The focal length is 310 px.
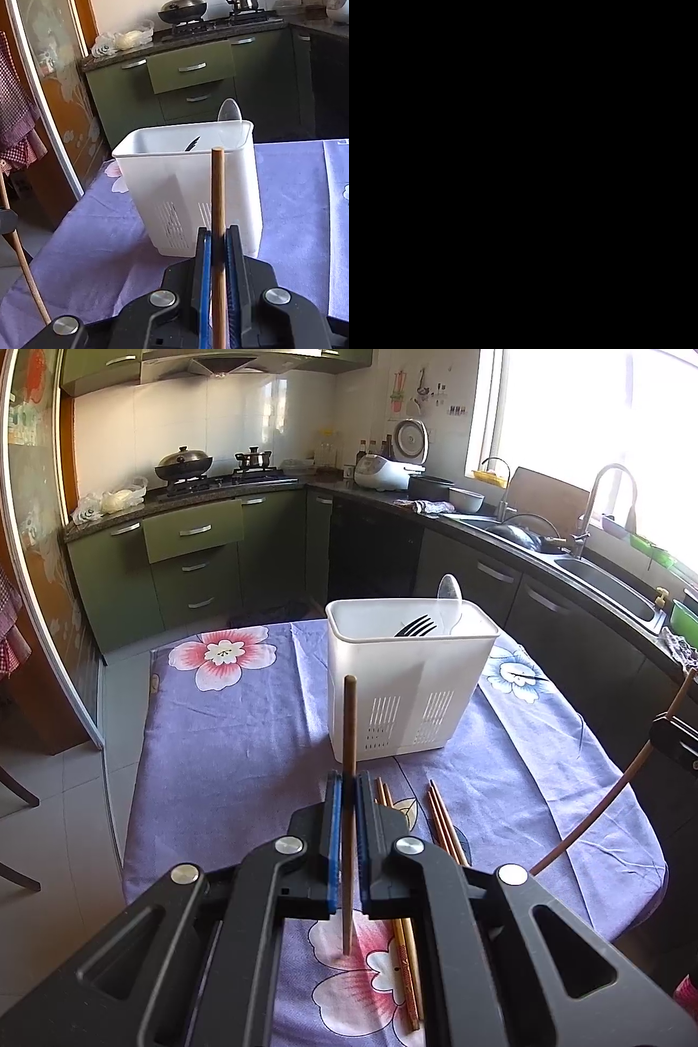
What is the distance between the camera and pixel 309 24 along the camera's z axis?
138.9 centimetres

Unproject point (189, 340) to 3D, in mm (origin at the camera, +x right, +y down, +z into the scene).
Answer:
(3, 40, 66)

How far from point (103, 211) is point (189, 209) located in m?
0.24

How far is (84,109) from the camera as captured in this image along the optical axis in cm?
175.6

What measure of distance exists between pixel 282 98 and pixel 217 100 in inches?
16.06

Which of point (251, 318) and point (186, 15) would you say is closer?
point (251, 318)

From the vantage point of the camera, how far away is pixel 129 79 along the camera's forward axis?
175.9cm

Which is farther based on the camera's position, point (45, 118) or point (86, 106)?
point (86, 106)

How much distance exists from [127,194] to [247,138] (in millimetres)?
321

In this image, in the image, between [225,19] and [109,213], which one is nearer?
[109,213]

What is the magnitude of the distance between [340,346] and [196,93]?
1.82 meters

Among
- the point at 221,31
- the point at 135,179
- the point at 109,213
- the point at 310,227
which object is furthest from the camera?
the point at 221,31

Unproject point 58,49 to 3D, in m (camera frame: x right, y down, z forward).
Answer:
(-0.644, -0.658, 1.490)

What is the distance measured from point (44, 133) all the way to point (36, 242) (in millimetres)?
742

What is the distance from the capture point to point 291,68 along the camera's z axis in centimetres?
169.7

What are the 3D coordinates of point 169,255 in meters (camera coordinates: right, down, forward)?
(-0.008, 0.106, 0.394)

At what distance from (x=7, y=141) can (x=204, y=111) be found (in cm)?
115.6

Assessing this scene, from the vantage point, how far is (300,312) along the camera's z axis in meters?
0.07

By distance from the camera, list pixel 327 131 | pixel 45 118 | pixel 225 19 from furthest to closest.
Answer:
1. pixel 225 19
2. pixel 327 131
3. pixel 45 118

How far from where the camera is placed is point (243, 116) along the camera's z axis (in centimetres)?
188.9

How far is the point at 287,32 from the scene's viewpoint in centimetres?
158.8

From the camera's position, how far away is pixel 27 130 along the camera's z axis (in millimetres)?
1279

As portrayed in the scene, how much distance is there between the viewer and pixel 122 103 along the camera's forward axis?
1.85m
